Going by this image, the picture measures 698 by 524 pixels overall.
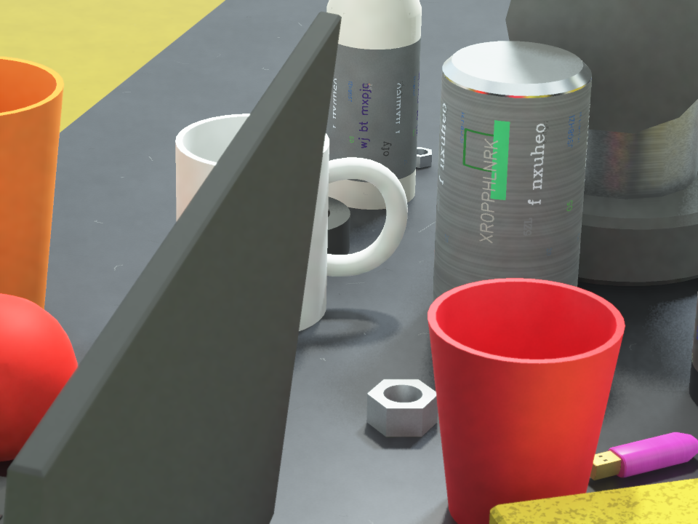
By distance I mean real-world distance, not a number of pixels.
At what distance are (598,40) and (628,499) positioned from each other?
0.283 metres

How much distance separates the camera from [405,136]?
113.2 centimetres

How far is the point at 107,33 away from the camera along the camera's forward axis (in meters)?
3.617

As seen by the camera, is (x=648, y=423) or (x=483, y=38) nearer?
(x=648, y=423)

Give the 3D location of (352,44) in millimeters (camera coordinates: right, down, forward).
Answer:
(2, -108, 1107)

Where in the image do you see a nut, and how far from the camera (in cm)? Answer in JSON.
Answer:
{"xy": [402, 408], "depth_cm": 91.3}

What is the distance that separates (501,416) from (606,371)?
4.3 cm

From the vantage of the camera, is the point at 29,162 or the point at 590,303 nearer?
the point at 590,303

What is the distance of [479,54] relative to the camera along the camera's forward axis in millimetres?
990

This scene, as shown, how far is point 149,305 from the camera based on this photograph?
1.783 feet

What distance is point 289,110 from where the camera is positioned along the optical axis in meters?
0.688

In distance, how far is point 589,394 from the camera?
81.8cm

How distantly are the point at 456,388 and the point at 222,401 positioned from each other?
16.6 centimetres

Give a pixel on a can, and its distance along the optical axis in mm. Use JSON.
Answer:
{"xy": [510, 164], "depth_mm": 966}

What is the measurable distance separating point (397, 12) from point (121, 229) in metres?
0.174

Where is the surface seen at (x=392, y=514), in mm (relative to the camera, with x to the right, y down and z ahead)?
(17, 98, 861)

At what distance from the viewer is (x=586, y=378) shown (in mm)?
812

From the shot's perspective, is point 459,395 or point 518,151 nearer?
point 459,395

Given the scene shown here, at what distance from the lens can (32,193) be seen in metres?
0.972
